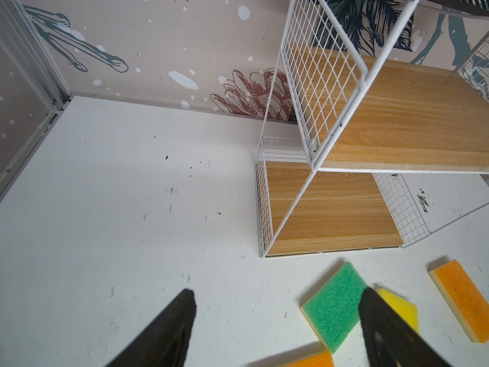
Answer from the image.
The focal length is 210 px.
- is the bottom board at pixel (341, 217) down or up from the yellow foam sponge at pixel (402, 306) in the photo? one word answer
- Up
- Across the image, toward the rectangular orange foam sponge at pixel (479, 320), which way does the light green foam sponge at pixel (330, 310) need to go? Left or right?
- Right
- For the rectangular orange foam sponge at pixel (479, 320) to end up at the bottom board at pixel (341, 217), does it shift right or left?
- Left
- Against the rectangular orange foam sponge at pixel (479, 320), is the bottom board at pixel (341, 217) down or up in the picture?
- Up
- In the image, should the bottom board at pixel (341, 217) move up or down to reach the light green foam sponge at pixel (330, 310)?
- Down
